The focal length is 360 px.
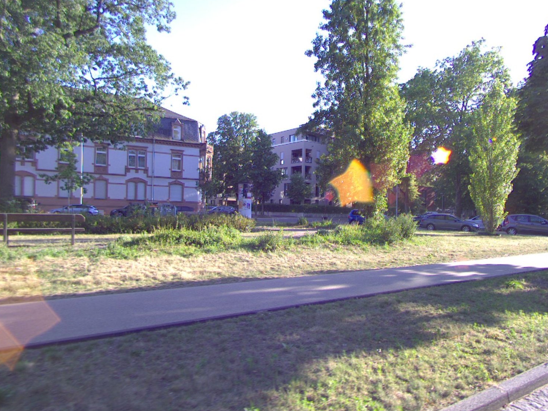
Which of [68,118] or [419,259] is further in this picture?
[68,118]

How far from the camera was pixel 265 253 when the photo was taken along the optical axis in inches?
378

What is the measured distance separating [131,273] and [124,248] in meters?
1.92

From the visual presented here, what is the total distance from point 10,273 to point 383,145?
21478 mm

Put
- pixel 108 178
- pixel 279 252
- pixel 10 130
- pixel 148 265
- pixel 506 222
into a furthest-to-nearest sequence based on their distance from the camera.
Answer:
1. pixel 108 178
2. pixel 506 222
3. pixel 10 130
4. pixel 279 252
5. pixel 148 265

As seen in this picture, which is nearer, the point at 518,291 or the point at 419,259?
the point at 518,291

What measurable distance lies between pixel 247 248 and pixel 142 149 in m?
39.5

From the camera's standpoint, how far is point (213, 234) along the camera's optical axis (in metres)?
10.5

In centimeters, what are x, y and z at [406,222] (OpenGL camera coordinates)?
(539, -68, -1488)

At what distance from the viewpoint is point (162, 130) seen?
46.1m

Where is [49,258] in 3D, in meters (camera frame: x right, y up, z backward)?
(-4.42, -1.01, -7.13)

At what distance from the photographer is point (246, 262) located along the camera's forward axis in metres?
8.52

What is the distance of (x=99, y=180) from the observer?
42922 mm

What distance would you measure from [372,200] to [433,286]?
52.8 feet

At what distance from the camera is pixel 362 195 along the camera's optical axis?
22934mm

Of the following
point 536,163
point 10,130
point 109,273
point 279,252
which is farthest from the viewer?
point 536,163

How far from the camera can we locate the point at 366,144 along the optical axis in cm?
2124

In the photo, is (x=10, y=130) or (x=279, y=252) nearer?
(x=279, y=252)

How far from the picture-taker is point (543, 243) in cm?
1676

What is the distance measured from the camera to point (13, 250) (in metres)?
7.88

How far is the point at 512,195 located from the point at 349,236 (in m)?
34.3

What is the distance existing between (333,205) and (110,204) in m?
34.6

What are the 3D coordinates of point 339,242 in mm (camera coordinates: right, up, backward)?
(2118, -1164, -11893)
